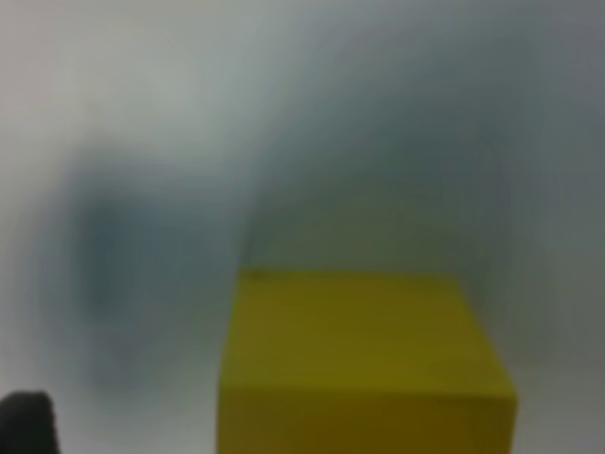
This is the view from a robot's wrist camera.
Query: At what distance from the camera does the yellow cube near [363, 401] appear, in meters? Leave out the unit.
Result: 0.099
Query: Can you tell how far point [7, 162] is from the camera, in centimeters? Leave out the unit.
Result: 12.3
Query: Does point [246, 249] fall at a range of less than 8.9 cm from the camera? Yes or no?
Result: No
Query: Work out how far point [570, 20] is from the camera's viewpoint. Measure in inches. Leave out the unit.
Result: 4.8
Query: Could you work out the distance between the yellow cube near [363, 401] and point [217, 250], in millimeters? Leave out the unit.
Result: 43
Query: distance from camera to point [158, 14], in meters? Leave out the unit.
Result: 0.118
